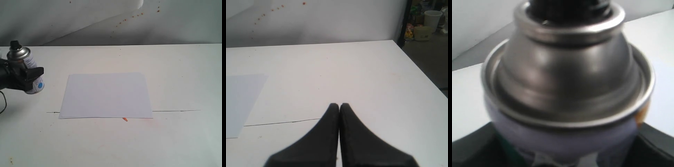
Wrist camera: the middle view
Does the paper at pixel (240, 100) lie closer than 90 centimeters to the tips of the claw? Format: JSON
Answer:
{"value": true}
